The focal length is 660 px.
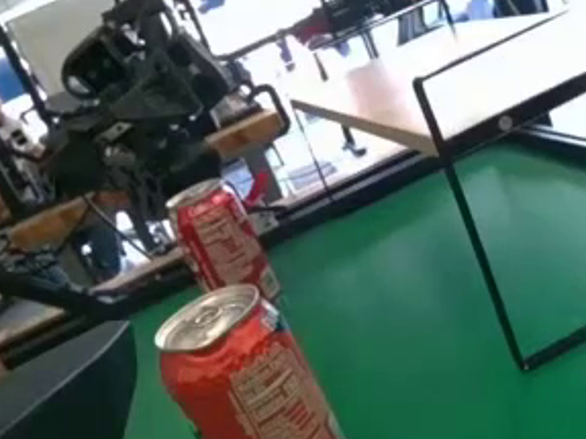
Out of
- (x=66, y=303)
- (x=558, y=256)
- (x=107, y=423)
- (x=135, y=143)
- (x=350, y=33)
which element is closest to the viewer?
(x=107, y=423)

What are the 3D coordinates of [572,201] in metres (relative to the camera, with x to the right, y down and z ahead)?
(0.244, -0.016, 0.567)

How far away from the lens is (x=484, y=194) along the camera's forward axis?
664 mm

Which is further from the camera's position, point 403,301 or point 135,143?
point 135,143

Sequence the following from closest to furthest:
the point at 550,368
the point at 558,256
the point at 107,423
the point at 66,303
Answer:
the point at 107,423 < the point at 550,368 < the point at 558,256 < the point at 66,303

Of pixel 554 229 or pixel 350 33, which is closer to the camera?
pixel 554 229

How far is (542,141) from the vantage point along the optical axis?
0.719 m

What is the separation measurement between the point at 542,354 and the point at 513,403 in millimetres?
41

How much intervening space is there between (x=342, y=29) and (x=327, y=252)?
2.672 metres

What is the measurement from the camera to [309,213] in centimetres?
78.3

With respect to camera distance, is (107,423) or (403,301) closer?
(107,423)

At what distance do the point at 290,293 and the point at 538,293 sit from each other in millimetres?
250

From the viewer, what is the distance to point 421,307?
0.507 m

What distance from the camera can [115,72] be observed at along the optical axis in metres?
0.604

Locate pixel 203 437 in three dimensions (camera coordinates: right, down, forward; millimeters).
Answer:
(-43, 106, 318)

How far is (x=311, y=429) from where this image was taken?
32.2cm

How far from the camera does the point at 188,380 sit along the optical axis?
0.303 m

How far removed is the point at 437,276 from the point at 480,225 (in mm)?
88

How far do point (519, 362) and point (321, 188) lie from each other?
1.544ft

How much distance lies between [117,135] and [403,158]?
360 mm

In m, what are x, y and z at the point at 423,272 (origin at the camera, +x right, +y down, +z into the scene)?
(0.112, 0.046, 0.562)

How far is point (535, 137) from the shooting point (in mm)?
734

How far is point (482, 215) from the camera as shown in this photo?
0.616 metres
